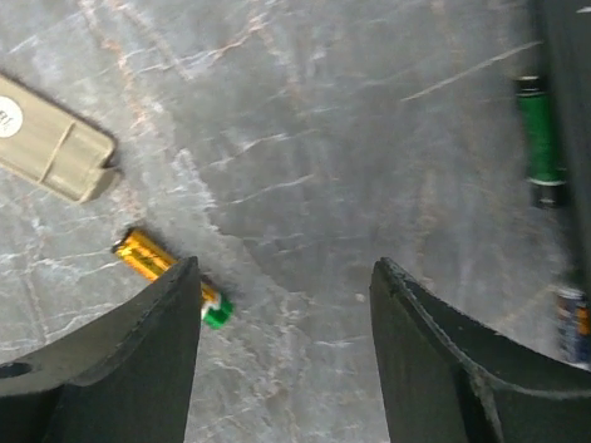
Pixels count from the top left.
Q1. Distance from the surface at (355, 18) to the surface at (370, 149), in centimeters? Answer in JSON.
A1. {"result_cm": 3.9}

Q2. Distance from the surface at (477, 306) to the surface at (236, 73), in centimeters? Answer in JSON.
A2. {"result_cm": 11.5}

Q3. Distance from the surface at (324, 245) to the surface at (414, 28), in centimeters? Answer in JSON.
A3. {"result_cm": 7.1}

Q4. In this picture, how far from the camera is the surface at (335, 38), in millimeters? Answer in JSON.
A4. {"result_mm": 151}

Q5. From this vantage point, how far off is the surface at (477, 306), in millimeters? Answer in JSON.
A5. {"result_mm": 191}

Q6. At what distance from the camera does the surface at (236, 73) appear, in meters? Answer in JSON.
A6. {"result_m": 0.153}

